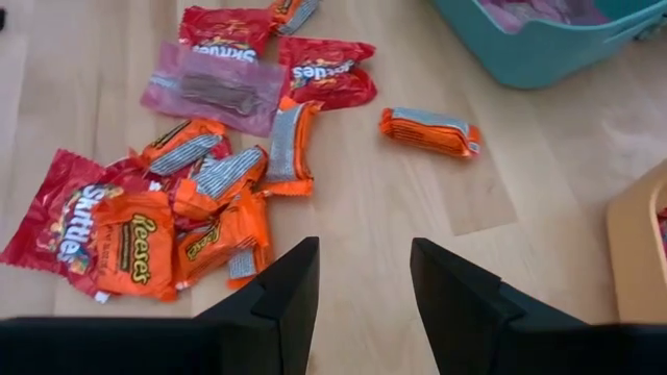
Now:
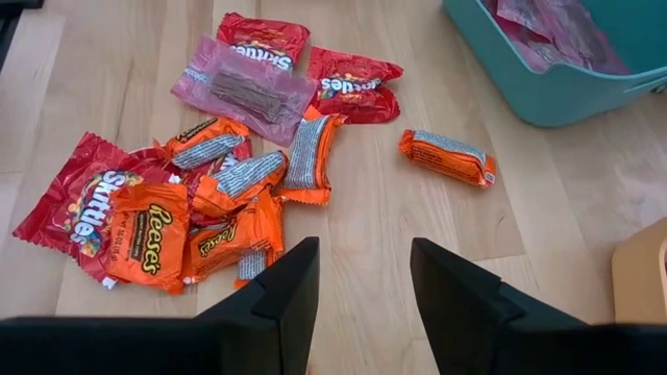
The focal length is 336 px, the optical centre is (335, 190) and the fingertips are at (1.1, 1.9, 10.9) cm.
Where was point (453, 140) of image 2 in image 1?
[433, 113]
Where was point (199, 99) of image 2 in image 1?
[170, 105]
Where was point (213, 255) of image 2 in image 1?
[201, 258]
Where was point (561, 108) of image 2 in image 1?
[540, 68]
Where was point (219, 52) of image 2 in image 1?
[182, 57]
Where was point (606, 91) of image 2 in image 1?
[585, 44]
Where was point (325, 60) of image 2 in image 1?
[295, 49]
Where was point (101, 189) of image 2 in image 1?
[82, 205]
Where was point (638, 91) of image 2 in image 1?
[619, 39]
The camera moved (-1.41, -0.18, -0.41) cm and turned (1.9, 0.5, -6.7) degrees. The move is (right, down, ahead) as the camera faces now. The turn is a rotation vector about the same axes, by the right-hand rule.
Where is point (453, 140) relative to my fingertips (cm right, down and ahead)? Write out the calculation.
Match in image 1: (433, 113)
Lens distortion: small
With the camera's turn undone = (433, 113) rotated by (-1.9, -0.5, 6.7) degrees = (437, 136)
Shift in x = 437 - 453 = -16 px
Pixels from centre = 437 - 335 = 102 px
Depth = (focal length * move right - pixels from centre * move ahead) / shift = (336 * (-1.41) - 102 * (-0.41)) / (-16) = (-473.76 - (-41.82)) / (-16) = -431.94 / (-16) = 27.0 cm
Right of the camera = (x - centre x) * depth / focal length = (453 - 335) * 27.0 / 336 = 9.5 cm
Down from the camera = (y - centre y) * depth / focal length = (140 - 190) * 27.0 / 336 = -4.0 cm
Offset = (right, down, depth) - fingertips = (9.5, -4.0, 27.0) - (1.1, 1.9, 10.9) = (8.4, -5.9, 16.1) cm
Between the fingers? no
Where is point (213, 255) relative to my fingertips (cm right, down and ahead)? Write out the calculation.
Match in image 1: (201, 258)
Lens distortion: small
With the camera's turn undone = (201, 258) rotated by (-1.9, -0.5, 6.7) degrees = (189, 253)
Shift in x = 189 - 213 = -24 px
Pixels from centre = 189 - 335 = -146 px
Depth = (focal length * move right - pixels from centre * move ahead) / shift = (336 * (-1.41) - (-146) * (-0.41)) / (-24) = (-473.76 - 59.86) / (-24) = -533.62 / (-24) = 22.2 cm
Right of the camera = (x - centre x) * depth / focal length = (213 - 335) * 22.2 / 336 = -8.1 cm
Down from the camera = (y - centre y) * depth / focal length = (255 - 190) * 22.2 / 336 = 4.3 cm
Offset = (right, down, depth) - fingertips = (-8.1, 4.3, 22.2) - (1.1, 1.9, 10.9) = (-9.2, 2.4, 11.3) cm
Between the fingers? no
